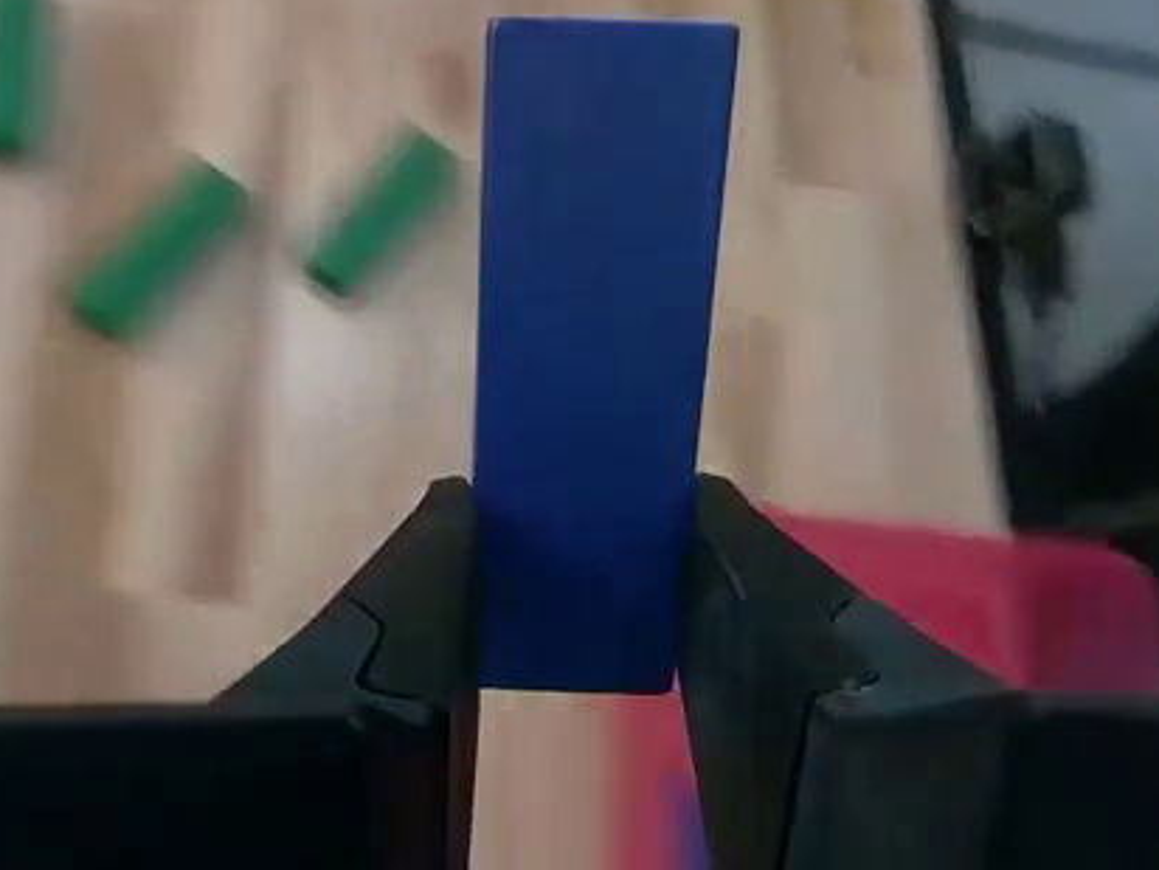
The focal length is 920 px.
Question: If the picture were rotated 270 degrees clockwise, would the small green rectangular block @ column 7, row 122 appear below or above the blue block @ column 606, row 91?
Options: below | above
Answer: below

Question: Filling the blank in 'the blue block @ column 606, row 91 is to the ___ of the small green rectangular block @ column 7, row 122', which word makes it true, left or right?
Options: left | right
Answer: right

